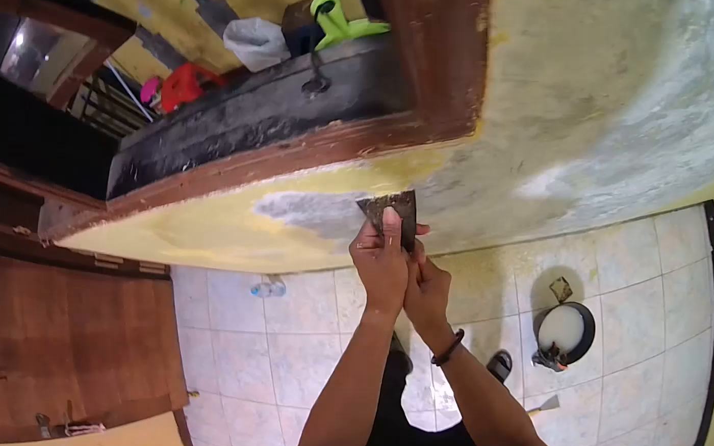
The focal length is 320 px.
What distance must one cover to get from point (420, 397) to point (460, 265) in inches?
24.04

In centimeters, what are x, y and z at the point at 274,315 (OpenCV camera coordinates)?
(-40.5, 44.8, 144.9)

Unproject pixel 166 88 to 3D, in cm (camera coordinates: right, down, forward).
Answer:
(-110.8, -74.0, 143.1)

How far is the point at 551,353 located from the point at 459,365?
794 millimetres

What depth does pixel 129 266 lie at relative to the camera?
1.356 m

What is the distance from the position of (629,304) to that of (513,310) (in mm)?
559

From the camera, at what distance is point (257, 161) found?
0.250 metres

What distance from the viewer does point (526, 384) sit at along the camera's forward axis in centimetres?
104.9

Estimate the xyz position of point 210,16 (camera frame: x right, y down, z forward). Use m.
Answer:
(-0.808, -1.076, 1.269)

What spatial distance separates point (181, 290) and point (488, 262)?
1692 millimetres

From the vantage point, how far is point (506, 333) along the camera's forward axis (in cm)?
113.0

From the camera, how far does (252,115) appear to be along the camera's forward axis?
245 millimetres

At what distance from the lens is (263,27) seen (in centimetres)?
133.5

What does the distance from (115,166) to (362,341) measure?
0.384 metres

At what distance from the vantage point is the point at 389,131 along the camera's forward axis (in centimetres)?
22.2

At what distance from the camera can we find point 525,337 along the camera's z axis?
1.095 metres

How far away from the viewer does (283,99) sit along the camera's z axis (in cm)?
24.0

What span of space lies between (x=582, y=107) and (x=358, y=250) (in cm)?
29.0
